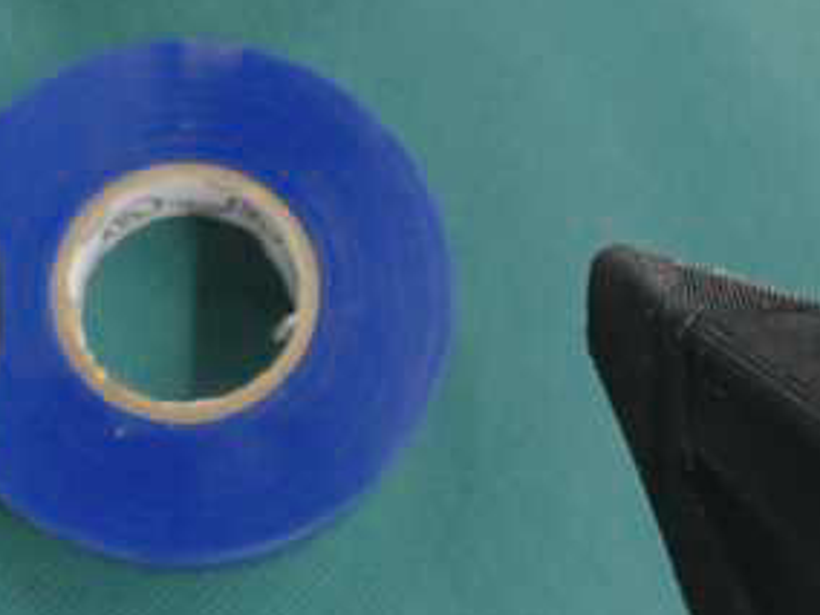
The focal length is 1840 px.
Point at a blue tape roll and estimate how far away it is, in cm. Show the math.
Position in the image: (151, 131)
Edge pixels: (149, 48), (246, 556)
Size in the image = √((246 − 149)² + (556 − 48)²) = 517 px
Physical size ≈ 7.3 cm
Depth = focal length × physical size / size in the image = 1840 × 7.3 / 517 = 26.0 cm
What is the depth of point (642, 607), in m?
0.261
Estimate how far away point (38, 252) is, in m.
0.255
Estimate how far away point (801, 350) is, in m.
0.117
